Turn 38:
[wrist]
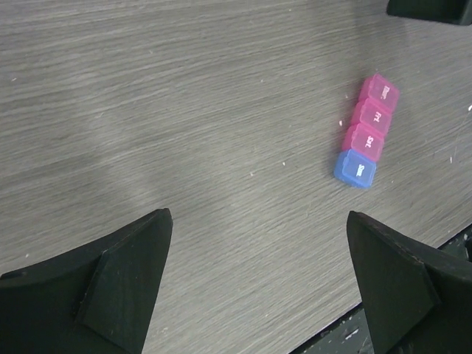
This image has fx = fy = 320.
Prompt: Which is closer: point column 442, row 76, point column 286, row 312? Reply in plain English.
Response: The closer one is point column 286, row 312.

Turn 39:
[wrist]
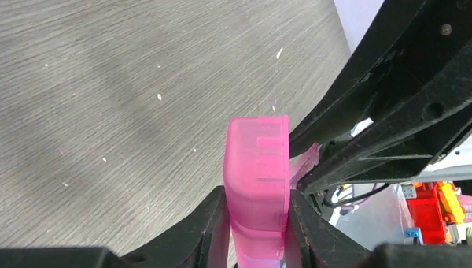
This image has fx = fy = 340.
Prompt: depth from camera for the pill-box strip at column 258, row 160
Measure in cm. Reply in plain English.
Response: Its depth is about 11.6cm.

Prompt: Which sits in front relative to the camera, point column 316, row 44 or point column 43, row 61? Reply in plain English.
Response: It looks like point column 43, row 61 is nearer.

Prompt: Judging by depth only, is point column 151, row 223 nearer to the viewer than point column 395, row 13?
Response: No.

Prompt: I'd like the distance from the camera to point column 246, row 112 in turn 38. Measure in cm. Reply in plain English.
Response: The depth is 28.4cm.

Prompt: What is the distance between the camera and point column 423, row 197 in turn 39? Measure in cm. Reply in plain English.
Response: That's 86.0cm.

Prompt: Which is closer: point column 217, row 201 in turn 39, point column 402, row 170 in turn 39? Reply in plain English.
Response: Looks like point column 217, row 201 in turn 39.

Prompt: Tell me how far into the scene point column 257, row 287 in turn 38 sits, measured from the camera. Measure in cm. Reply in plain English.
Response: Point column 257, row 287 in turn 38 sits about 28.7cm away.

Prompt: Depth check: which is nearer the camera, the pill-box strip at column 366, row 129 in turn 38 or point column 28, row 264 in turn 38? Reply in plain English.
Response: Point column 28, row 264 in turn 38, it seems.

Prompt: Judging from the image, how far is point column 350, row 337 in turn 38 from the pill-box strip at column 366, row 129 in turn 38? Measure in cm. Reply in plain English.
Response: ~21.9cm

